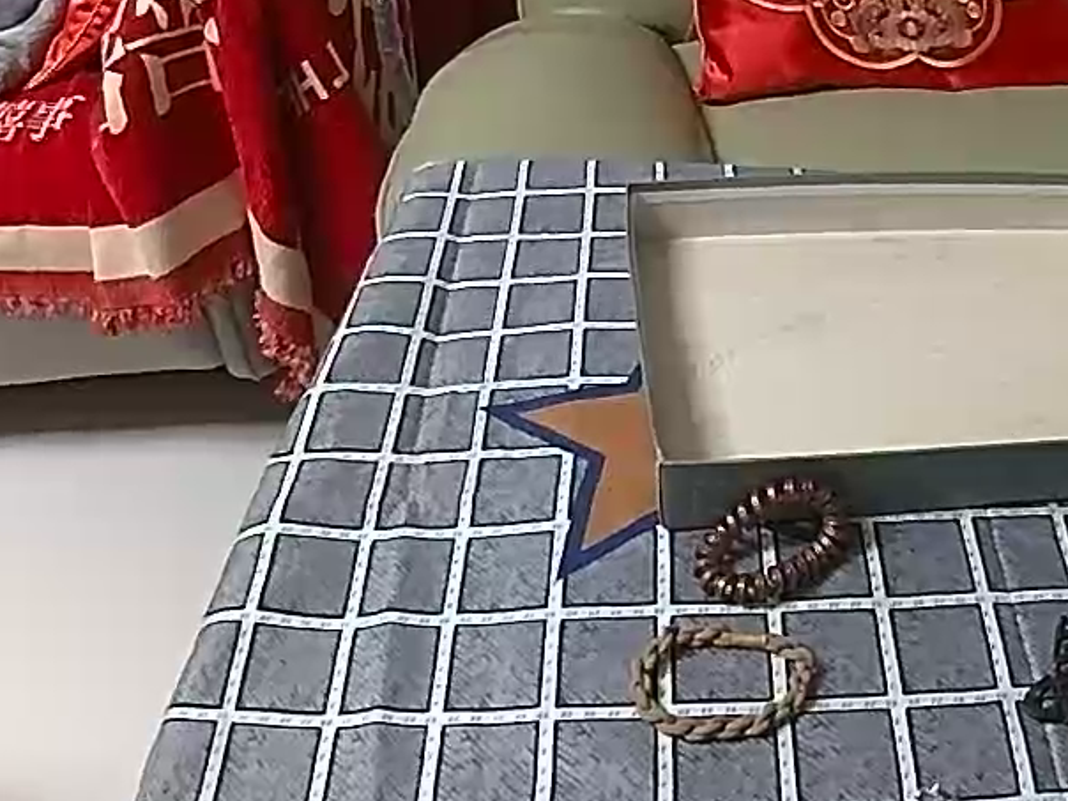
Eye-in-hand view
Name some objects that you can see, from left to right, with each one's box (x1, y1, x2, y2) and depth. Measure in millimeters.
1. brown braided bracelet: [631, 622, 820, 743]; 369 mm
2. brown braided bracelet: [695, 477, 854, 608]; 407 mm

